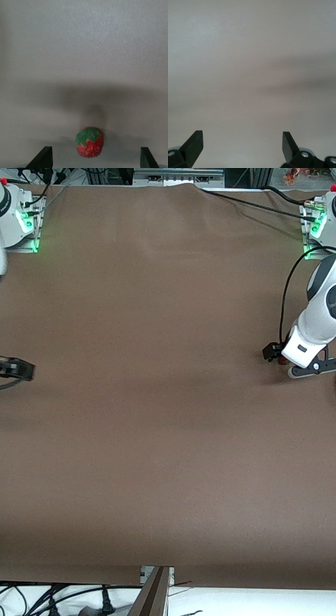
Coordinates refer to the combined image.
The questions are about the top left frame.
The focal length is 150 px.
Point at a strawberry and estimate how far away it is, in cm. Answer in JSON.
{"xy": [89, 142], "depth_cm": 15.7}
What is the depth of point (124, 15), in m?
0.152
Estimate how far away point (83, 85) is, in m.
0.167
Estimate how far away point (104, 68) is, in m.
0.164
